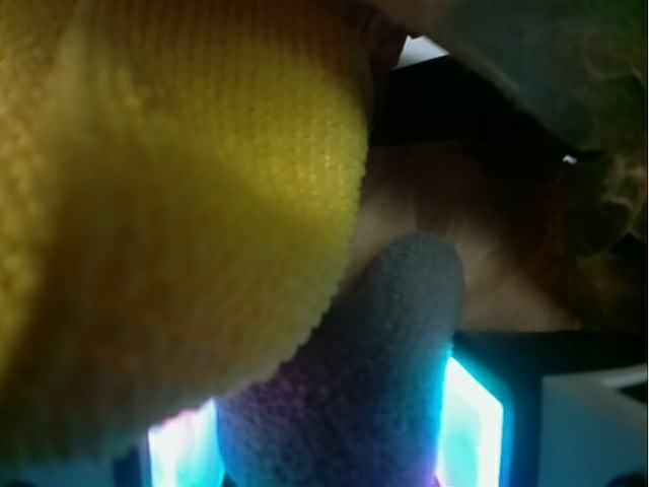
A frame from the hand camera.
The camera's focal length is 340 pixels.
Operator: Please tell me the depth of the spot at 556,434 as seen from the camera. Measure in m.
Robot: Around 0.042 metres.
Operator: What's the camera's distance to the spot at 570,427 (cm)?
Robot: Around 4.1 centimetres.
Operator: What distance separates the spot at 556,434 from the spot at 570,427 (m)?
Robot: Around 0.002 metres.
